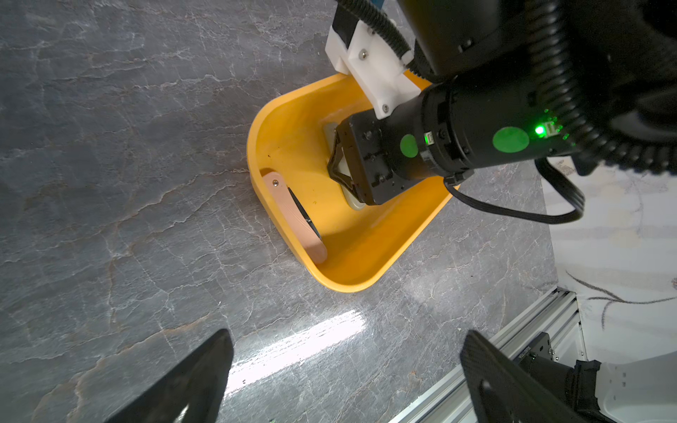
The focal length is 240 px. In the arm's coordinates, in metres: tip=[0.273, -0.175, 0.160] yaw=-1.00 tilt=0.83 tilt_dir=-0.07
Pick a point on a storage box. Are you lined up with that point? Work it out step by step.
Storage box: at (348, 282)
Where the gripper would land if lowered vertically: (254, 291)
Error right in the image ≈ 0.063 m
Error up in the image ≈ 0.009 m
Image right, in the arm's axes = (cos(yaw), sin(yaw)) = (cos(-1.00), sin(-1.00)) = (0.540, -0.841)
Image up, in the arm's axes = (-sin(yaw), cos(yaw)) = (0.841, 0.540)
Move = error right × image right + error up × image up = 0.063 × (0.540, -0.841) + 0.009 × (0.841, 0.540) = (0.042, -0.048) m
Target = tip + move = (0.273, -0.175) + (0.042, -0.048) = (0.315, -0.223) m
Distance to move = √(0.042² + (-0.048)²) = 0.064 m
Lined up (within 0.02 m)? 0.064 ≥ 0.02, so no
